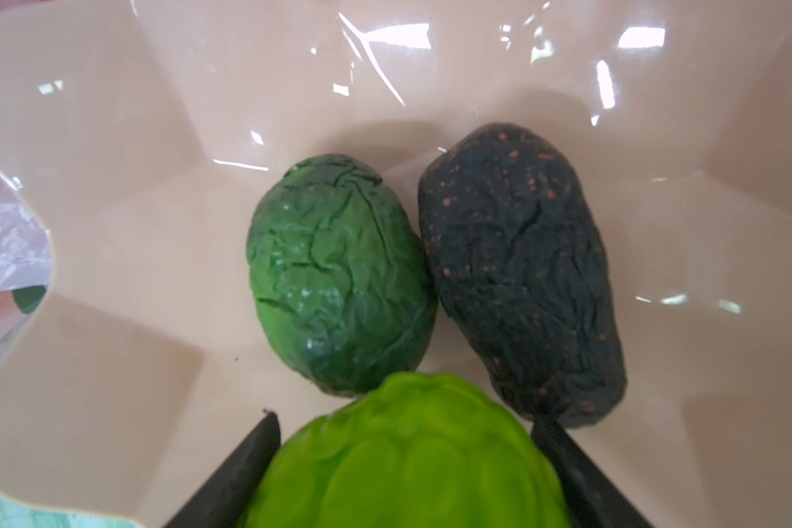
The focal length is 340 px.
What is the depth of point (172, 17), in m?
0.106
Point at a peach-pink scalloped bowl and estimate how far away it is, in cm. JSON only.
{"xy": [87, 129], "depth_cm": 10.8}
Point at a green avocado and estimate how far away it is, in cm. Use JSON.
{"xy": [339, 274], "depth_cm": 9.1}
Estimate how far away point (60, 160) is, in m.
0.106
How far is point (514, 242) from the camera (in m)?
0.084
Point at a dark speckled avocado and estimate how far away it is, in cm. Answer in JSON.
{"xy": [520, 276], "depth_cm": 8.4}
